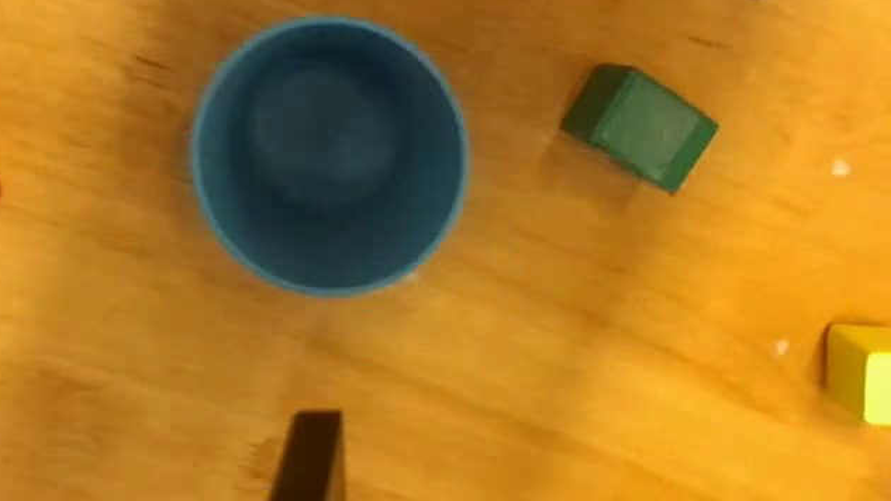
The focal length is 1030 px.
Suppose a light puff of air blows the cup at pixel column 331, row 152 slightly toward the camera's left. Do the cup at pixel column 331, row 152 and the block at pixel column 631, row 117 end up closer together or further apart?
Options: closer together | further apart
further apart
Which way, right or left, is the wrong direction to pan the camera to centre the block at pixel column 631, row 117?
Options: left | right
left
